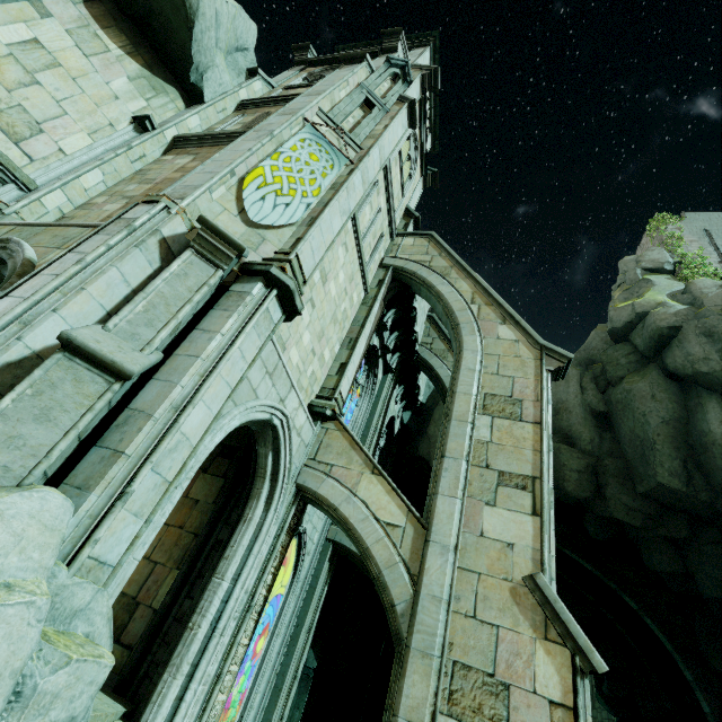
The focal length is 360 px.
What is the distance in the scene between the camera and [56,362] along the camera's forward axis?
3.81m

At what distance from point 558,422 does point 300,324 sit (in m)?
16.3

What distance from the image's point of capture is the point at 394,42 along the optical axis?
15.0 meters

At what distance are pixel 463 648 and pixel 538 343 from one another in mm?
7101

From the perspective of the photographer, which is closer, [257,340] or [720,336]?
[257,340]

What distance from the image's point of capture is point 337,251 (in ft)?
32.1

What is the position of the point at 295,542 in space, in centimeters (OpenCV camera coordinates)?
(-182, 500, 996)

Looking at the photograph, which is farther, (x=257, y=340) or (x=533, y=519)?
(x=533, y=519)

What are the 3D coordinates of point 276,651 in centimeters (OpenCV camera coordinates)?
(-217, 750, 932)

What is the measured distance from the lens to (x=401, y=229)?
14961mm

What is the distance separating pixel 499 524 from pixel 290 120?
9.78 meters

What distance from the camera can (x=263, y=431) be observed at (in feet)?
23.5

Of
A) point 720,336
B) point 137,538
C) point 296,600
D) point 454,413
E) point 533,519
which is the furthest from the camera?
point 720,336

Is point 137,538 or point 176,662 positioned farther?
point 176,662

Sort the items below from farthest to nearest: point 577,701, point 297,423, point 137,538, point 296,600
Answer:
1. point 296,600
2. point 297,423
3. point 577,701
4. point 137,538

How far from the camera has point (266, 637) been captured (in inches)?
356

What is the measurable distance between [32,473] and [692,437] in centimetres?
1908

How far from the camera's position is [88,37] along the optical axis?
9180 mm

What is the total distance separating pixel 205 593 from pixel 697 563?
1766 cm

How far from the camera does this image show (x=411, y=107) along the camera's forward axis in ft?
40.9

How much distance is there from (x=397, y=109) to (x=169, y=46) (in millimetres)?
6982

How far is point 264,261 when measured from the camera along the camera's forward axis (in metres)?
6.57

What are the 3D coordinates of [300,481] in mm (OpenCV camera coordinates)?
(-1356, 2699, 8109)
